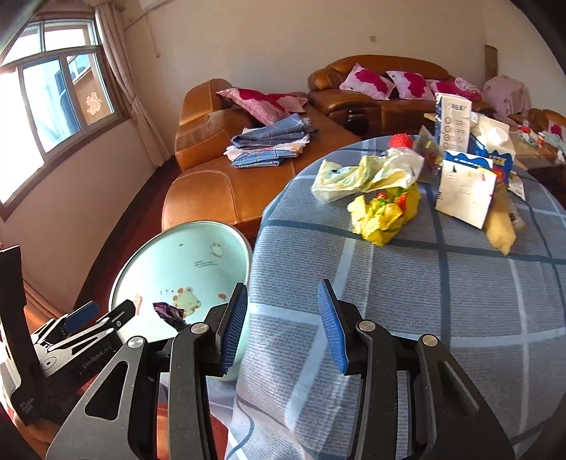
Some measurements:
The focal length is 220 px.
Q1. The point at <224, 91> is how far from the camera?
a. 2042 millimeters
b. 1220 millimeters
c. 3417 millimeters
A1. b

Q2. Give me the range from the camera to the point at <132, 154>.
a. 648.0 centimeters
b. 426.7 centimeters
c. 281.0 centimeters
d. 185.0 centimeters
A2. d

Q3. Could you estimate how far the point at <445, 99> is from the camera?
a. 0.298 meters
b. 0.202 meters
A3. b

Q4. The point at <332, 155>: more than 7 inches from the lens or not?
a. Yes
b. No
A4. a

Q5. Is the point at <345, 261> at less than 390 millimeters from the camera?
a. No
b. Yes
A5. b

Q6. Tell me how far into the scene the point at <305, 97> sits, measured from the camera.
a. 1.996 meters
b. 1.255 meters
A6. a

